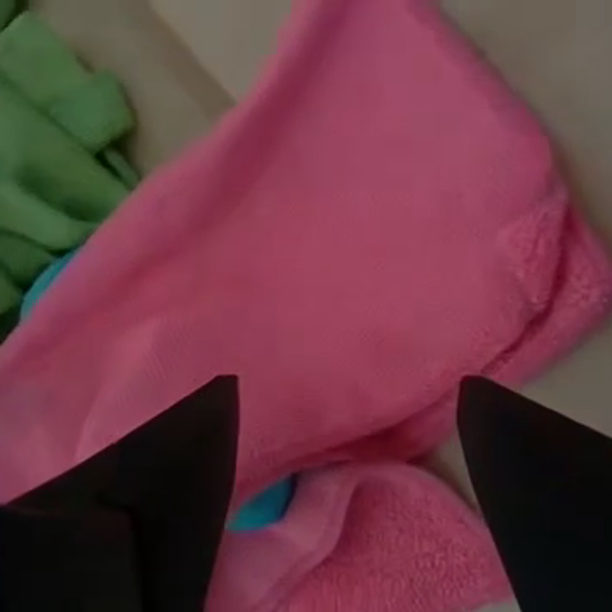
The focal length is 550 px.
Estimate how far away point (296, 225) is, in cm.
19.1
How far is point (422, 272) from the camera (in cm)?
17.0
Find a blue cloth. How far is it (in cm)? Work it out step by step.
Location: (260, 512)
Edge pixels: (235, 529), (293, 490)
Size in pixels = sqrt((293 - 235)^2 + (529 - 490)^2) = 70 px
Physical size: about 2.3 cm
Distance = focal length * physical size / size in pixels = 550 * 2.3 / 70 = 18.1 cm
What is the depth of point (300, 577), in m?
0.18
